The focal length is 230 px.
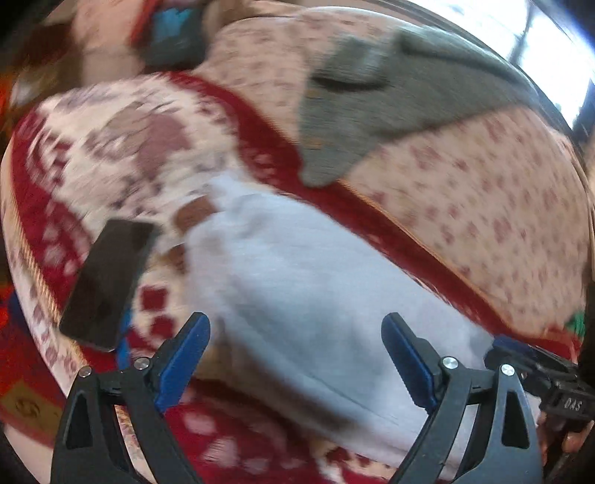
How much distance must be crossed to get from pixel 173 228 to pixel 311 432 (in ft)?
0.821

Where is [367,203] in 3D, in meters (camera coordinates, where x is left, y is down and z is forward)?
(-0.137, -0.090, 0.421)

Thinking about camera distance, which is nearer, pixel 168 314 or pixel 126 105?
pixel 168 314

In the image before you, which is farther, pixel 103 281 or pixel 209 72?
pixel 209 72

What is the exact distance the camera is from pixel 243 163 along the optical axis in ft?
1.266

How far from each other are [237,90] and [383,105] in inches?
13.80

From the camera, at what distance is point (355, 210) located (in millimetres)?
421

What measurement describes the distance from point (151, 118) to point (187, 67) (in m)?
0.517

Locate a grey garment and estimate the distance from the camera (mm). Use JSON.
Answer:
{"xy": [372, 112], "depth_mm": 359}

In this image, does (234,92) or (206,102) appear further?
(234,92)

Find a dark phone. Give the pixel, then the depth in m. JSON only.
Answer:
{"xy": [106, 283], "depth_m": 0.159}

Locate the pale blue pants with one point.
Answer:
(298,290)

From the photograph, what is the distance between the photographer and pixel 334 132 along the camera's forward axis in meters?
0.394

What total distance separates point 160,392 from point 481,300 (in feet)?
1.880

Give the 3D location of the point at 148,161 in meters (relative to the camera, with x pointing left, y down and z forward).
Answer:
(0.199, -0.120, 0.245)

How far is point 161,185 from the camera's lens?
0.874ft

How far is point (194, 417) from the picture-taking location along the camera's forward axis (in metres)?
0.120

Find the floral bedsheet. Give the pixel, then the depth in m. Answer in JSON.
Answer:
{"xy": [483, 216], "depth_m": 0.371}

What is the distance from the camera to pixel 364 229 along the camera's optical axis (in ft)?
1.355

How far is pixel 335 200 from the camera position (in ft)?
1.383

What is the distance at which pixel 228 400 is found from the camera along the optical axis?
0.451ft
